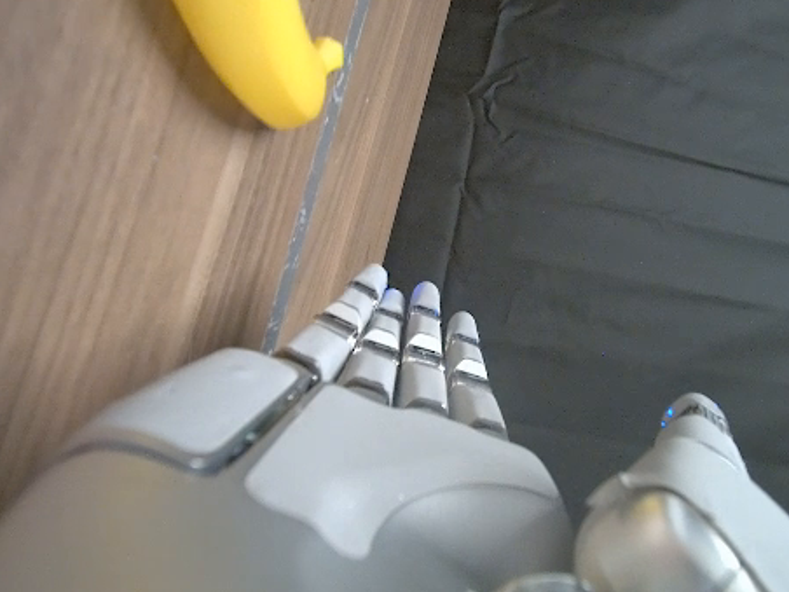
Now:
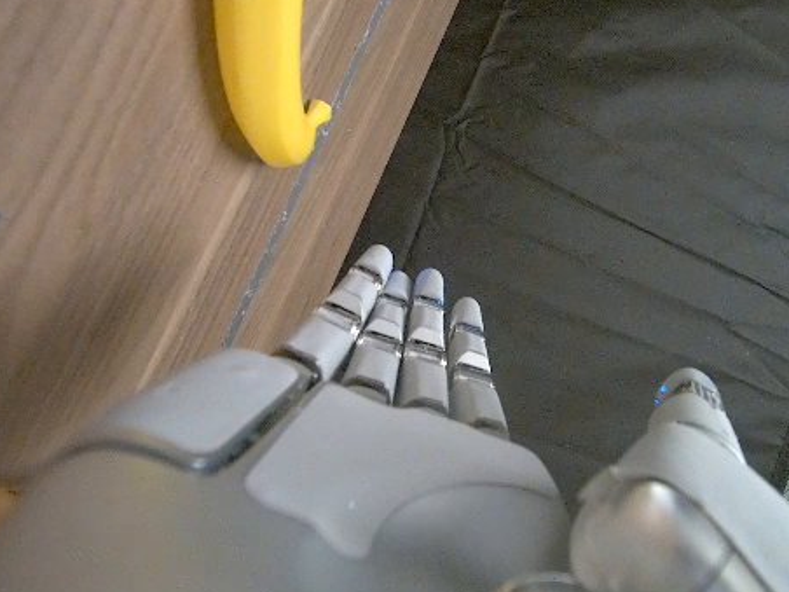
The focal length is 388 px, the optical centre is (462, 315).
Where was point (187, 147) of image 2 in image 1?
[116, 89]
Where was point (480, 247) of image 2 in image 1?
[532, 227]
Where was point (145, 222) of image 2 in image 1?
[60, 227]
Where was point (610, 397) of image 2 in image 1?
[716, 377]
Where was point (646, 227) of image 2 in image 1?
[728, 165]
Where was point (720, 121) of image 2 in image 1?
out of view
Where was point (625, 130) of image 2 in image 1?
[683, 54]
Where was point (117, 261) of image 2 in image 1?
[15, 302]
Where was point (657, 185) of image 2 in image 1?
[733, 112]
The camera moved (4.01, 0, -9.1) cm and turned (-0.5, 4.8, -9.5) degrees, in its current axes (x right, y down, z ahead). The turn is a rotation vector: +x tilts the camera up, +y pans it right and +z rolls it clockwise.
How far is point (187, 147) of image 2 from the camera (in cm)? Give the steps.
In image 1: (116, 89)
Lens distortion: small, but non-square pixels can throw off triangulation
Depth by eye ≈ 19.4 cm
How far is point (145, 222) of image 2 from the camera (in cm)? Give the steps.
In image 1: (60, 227)
Lens distortion: small
Corrected for the turn = (60, 227) rotated by (0.5, -4.8, 9.5) degrees = (8, 140)
Parallax in x = 8 - 145 = -137 px
Pixels from centre = 8 - 462 = -454 px
Depth = (focal length * move right - pixels from centre * move ahead) / parallax = (388 * 4.01 - (-454) * (-9.1)) / (-137) = (1555.88 - 4131.4) / (-137) = -2575.52 / (-137) = 18.8 cm
